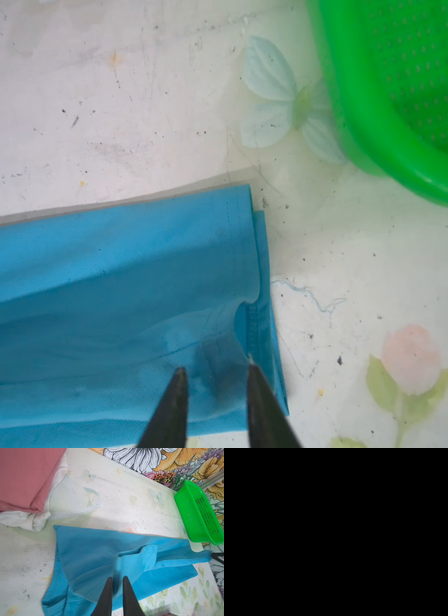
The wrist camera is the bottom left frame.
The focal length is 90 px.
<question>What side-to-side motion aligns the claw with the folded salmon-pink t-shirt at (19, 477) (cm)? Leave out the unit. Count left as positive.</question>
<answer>19.1</answer>
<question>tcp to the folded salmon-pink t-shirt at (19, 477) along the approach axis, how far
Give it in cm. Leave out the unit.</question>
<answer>14.8</answer>
